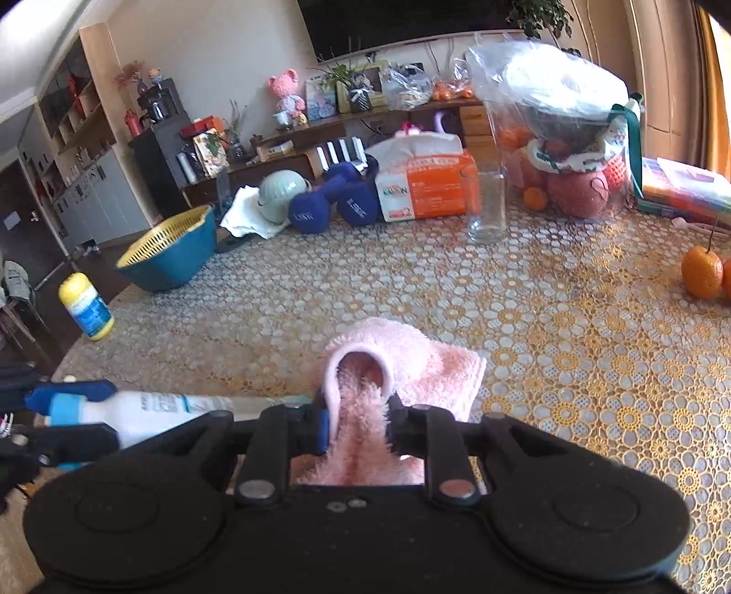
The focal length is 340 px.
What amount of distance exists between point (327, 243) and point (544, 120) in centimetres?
31.9

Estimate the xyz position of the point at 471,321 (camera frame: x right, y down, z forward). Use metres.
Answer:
(0.095, 0.009, 0.275)

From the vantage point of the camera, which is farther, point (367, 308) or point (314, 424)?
point (367, 308)

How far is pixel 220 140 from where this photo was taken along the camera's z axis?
2.09 meters

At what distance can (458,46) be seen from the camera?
130.9 centimetres

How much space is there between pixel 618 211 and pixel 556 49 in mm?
218

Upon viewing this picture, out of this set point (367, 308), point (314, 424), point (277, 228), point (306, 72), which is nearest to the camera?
point (314, 424)

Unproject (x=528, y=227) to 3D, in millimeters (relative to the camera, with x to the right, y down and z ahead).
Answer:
(202, -99, 362)

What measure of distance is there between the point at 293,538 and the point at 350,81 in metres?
1.99

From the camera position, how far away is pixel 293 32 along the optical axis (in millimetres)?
1496

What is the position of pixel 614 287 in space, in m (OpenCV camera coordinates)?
(0.241, -0.022, 0.253)

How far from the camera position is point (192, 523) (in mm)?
43

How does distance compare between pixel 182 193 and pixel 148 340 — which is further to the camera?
pixel 182 193

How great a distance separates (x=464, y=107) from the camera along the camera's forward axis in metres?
1.27

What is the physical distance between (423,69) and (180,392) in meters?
1.84

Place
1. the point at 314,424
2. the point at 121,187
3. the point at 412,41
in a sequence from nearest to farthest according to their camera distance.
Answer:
the point at 314,424 → the point at 412,41 → the point at 121,187

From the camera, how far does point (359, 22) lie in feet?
4.33

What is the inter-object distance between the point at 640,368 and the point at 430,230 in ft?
0.95

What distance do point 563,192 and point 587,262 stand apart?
0.349ft

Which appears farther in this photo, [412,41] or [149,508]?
[412,41]

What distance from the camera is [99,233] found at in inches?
124.76

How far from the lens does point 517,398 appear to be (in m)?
0.21

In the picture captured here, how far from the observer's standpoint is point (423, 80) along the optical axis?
126.3 centimetres
